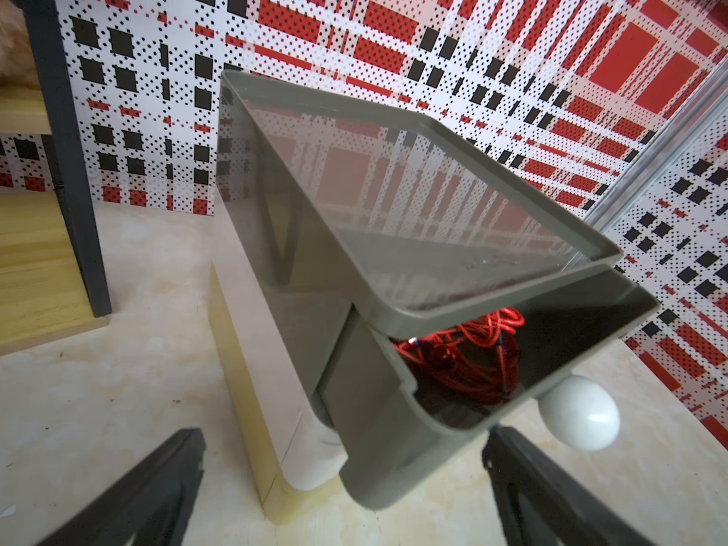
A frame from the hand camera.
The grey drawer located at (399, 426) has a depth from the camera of 8.6 centimeters.
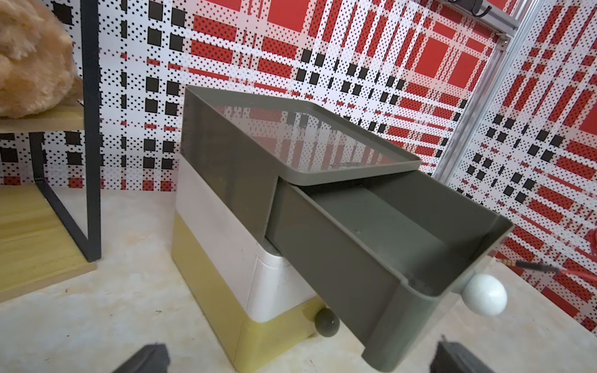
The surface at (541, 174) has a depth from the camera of 66.4 centimeters.
